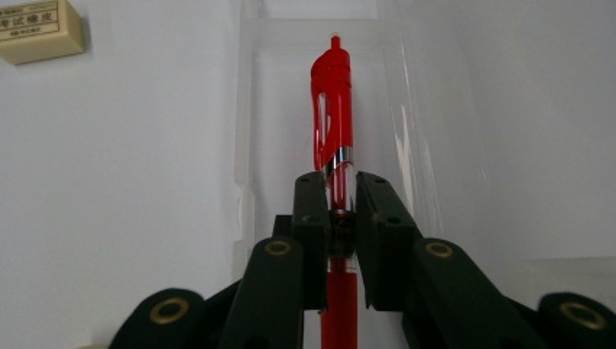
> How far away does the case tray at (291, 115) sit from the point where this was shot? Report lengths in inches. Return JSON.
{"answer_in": 5.8}
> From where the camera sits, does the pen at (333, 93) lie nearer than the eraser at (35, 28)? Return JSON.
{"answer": true}
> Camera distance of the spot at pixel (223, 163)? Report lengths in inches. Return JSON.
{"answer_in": 5.5}
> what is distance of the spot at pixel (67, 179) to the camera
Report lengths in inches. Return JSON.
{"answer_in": 5.3}
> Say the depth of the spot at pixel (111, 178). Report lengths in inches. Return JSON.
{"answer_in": 5.3}
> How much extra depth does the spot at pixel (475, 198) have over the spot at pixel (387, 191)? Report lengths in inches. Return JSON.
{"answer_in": 2.2}
